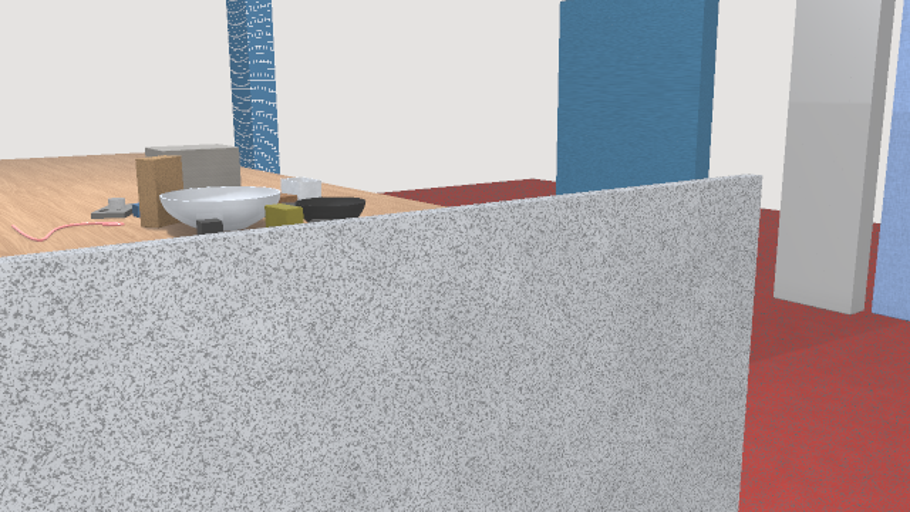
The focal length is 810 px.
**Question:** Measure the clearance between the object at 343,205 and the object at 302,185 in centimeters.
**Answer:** 17.8 cm.

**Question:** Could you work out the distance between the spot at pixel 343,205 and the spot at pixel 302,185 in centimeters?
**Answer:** 28.5 cm.

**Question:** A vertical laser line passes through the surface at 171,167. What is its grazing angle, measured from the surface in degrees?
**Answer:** 0 deg.

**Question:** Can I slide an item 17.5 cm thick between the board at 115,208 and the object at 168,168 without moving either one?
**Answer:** No.

